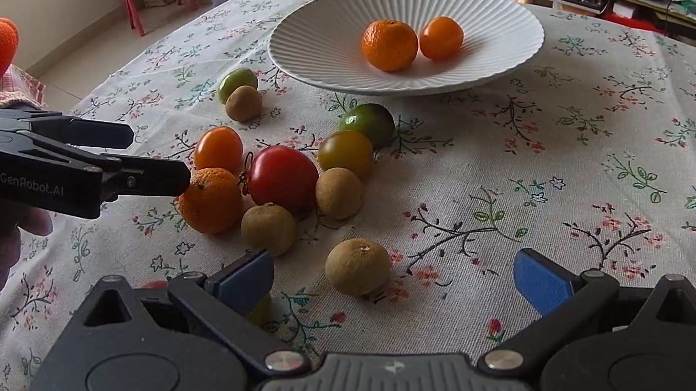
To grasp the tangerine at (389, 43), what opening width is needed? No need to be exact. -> 4 centimeters
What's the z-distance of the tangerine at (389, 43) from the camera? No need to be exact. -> 26 centimeters
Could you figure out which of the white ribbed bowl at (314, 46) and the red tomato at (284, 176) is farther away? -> The white ribbed bowl
